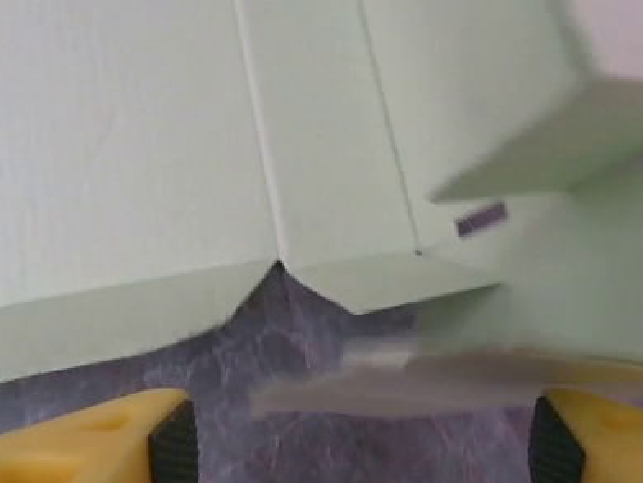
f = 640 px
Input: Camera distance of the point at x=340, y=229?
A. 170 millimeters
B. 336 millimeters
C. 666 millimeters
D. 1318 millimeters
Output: A
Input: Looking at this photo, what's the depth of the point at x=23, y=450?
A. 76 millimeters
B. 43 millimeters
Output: A
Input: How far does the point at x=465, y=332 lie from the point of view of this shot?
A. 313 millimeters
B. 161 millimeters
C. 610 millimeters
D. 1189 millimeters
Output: B
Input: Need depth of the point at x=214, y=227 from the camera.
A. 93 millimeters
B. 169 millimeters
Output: B
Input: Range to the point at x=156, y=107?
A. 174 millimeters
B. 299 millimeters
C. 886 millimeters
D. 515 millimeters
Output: A
